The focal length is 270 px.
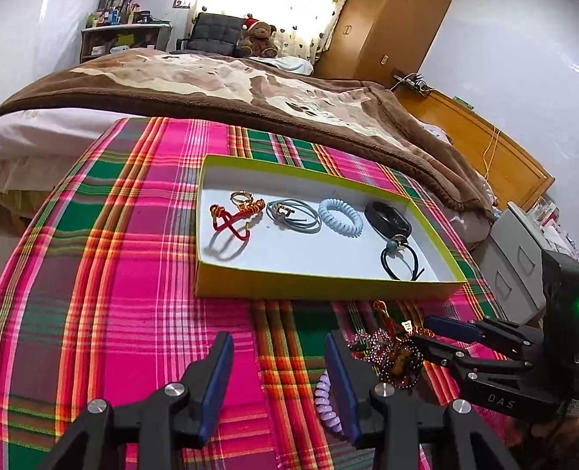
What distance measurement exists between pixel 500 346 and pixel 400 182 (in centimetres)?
36.7

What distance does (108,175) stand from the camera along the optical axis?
229 millimetres

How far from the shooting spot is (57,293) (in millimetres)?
126

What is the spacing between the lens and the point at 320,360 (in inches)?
6.54

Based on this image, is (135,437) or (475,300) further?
(475,300)

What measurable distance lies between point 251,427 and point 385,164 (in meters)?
0.658

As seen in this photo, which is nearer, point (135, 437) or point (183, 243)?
point (135, 437)

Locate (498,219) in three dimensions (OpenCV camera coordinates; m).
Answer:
(0.817, -0.093, 0.820)

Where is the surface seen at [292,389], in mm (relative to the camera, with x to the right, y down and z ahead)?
(3, 93, 145)

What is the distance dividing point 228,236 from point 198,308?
0.242 ft

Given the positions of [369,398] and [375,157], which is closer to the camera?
[369,398]

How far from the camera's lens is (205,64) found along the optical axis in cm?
112.2

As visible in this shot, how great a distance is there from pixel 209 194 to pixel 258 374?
176mm

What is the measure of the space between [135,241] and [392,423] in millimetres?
201

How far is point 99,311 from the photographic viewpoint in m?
0.133

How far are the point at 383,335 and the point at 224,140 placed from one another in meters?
0.320

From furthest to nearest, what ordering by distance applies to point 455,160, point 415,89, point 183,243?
point 415,89, point 455,160, point 183,243

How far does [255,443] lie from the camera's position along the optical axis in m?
0.112

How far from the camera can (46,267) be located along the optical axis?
0.134m

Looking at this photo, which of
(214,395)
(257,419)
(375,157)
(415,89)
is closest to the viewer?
(214,395)

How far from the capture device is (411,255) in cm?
30.5

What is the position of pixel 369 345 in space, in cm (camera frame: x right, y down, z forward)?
(6.0, 8.0, 18.0)

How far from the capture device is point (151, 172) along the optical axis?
0.255 m
